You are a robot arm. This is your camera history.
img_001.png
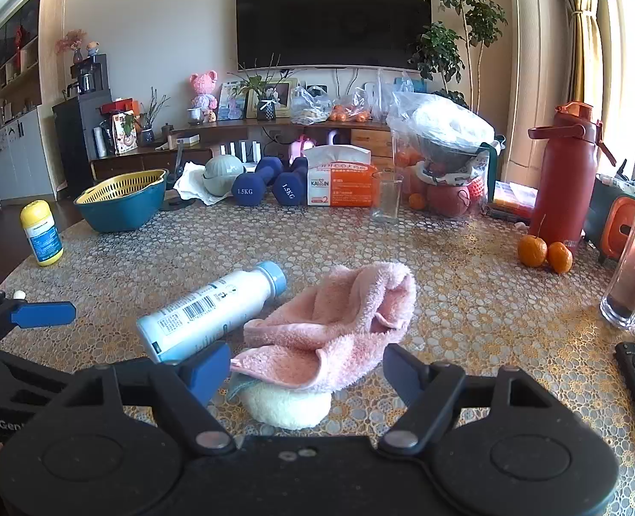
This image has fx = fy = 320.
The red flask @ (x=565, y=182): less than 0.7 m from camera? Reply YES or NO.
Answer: YES
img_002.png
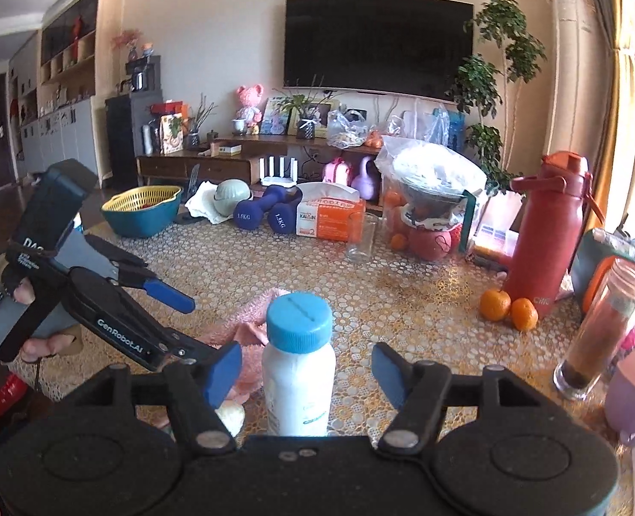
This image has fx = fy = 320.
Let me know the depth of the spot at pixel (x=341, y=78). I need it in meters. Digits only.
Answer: 1.794
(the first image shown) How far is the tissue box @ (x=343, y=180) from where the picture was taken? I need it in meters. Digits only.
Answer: 0.555
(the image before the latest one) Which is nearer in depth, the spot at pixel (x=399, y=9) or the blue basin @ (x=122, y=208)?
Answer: blue basin @ (x=122, y=208)
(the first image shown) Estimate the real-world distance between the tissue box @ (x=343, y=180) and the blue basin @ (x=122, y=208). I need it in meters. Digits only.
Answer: 0.390
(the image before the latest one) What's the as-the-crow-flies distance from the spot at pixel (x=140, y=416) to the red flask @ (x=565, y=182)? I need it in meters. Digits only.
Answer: 0.608
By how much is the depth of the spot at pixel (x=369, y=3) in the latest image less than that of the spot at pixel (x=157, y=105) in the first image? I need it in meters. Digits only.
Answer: 0.567
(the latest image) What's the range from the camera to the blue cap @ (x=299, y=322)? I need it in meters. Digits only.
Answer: 0.150
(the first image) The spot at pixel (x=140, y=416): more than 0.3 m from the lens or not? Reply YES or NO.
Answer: NO
